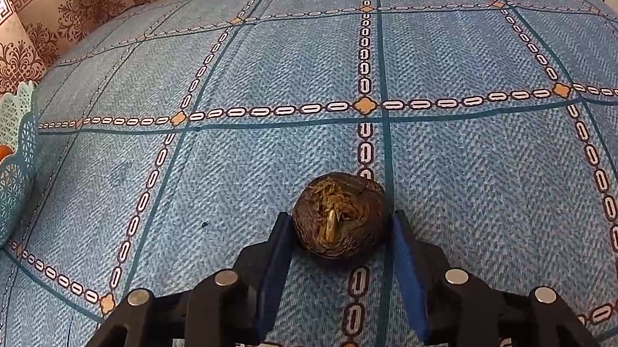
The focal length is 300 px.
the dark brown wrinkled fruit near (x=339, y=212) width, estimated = 3.6cm
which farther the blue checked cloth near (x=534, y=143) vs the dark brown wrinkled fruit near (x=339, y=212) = the blue checked cloth
